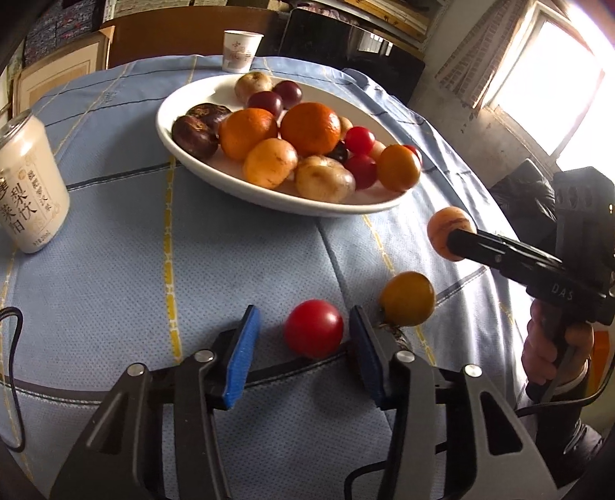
Input: Camera distance of the red tomato near (313, 334)?
A: 16.4 cm
B: 10.6 cm
Output: B
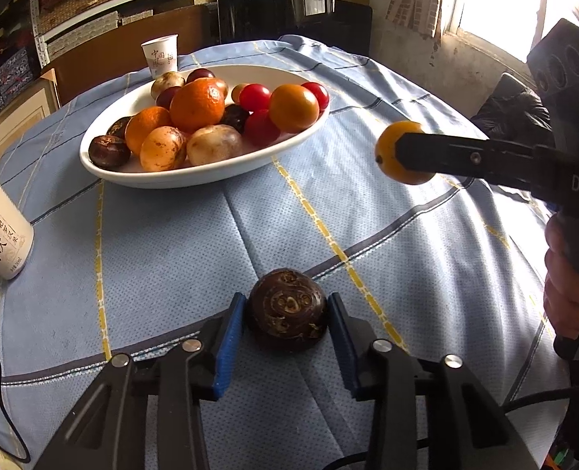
Input: Camera distance of the dark brown round fruit near (287, 310)?
A: 32.9 cm
B: 18.7 cm
C: 10.6 cm
Output: C
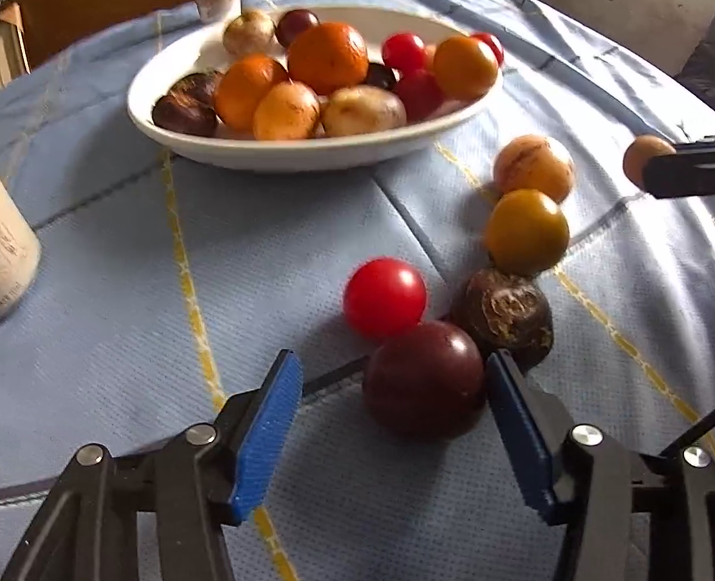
Input: Camera distance of the red tomato near (384, 297)?
A: 6.9 cm
B: 9.7 cm
C: 13.6 cm
Output: C
